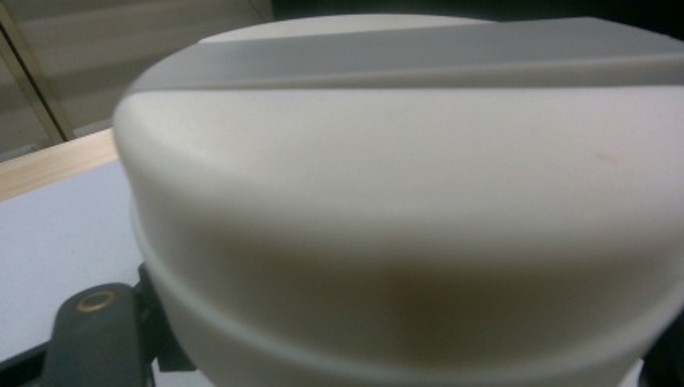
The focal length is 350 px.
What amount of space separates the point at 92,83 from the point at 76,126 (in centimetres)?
15.9

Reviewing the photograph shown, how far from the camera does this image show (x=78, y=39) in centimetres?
107.7

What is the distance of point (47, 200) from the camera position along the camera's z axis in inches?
8.13

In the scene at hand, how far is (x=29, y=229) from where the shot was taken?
18.7 centimetres

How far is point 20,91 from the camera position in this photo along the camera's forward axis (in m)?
1.031

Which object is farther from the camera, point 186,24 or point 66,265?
point 186,24

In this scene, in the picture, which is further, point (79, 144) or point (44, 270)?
point (79, 144)

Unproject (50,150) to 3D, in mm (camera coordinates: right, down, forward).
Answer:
(-246, -36, 293)

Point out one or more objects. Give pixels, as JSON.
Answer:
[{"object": "lid", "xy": [404, 162]}]

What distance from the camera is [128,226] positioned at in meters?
0.190

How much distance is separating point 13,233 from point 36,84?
120.2cm

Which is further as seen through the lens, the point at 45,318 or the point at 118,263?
the point at 118,263

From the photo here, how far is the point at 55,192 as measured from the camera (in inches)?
8.38

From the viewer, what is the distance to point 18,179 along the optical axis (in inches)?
10.29

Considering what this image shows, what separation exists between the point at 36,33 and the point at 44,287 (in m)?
1.244

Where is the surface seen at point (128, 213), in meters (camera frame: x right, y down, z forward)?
(-0.122, 0.011, 0.198)

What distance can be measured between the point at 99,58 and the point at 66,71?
101 millimetres

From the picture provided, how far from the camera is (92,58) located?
112.1cm
